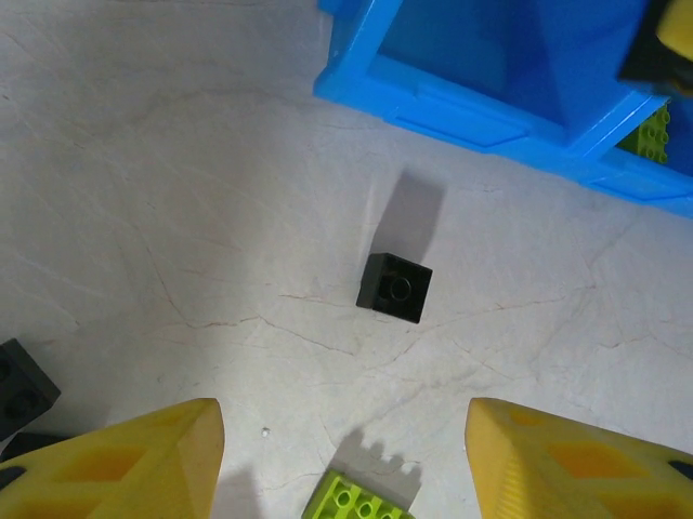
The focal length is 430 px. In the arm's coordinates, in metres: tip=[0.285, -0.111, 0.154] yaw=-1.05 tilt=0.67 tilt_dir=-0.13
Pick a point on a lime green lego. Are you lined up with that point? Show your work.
Lime green lego: pixel (338, 497)
Spot straight below the gripper: (225, 345)
Error right in the image ≈ 0.057 m
Error up in the image ≈ -0.083 m
Image right, in the arm's axes = (cos(yaw), sin(yaw)) = (cos(-1.05), sin(-1.05)) = (0.498, -0.867)
Image up, in the arm's axes = (-sin(yaw), cos(yaw)) = (0.867, 0.498)
Move = error right × image right + error up × image up = 0.057 × (0.498, -0.867) + (-0.083) × (0.867, 0.498) = (-0.044, -0.091) m
Goal = tip + move = (0.285, -0.111) + (-0.044, -0.091) = (0.241, -0.202) m
Distance to move = √((-0.044)² + (-0.091)²) = 0.101 m
Lined up (within 0.02 m)? 0.101 ≥ 0.02, so no
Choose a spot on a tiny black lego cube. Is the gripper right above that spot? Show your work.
Tiny black lego cube: pixel (395, 283)
Spot straight below the gripper: (225, 345)
Error right in the image ≈ 0.085 m
Error up in the image ≈ 0.031 m
Image right, in the arm's axes = (cos(yaw), sin(yaw)) = (cos(-1.05), sin(-1.05)) = (0.498, -0.867)
Image up, in the arm's axes = (-sin(yaw), cos(yaw)) = (0.867, 0.498)
Move = error right × image right + error up × image up = 0.085 × (0.498, -0.867) + 0.031 × (0.867, 0.498) = (0.069, -0.058) m
Goal = tip + move = (0.285, -0.111) + (0.069, -0.058) = (0.354, -0.169) m
Distance to move = √(0.069² + (-0.058)²) = 0.090 m
Lined up (within 0.02 m)? 0.090 ≥ 0.02, so no
